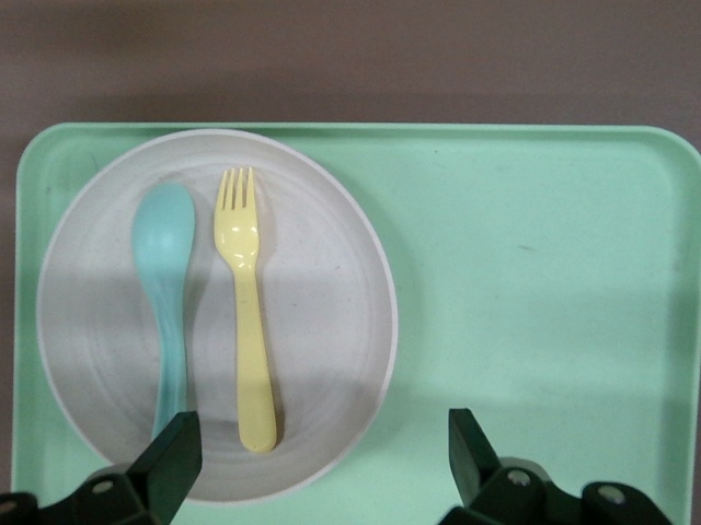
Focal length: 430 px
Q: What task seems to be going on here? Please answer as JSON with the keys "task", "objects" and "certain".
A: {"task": "handling tableware on a tray, perhaps picking up or arranging the utensils", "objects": ["spoon", "fork", "plate", "tray"], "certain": false}
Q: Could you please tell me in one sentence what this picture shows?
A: A light blue spoon and a yellow fork lie on a pale round plate on a mint green tray, with black gripper fingers at the bottom edge.
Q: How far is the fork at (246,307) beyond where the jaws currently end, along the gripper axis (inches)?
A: 2.9 in
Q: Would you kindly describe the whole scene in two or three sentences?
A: A mint green tray with rounded corners rests on a brownish surface, seen from above. On its left side is a pale grey-white plate holding a light blue spoon and a yellow fork side by side, while the right side of the tray is empty. Two black gripper fingers reach in from the bottom of the view.
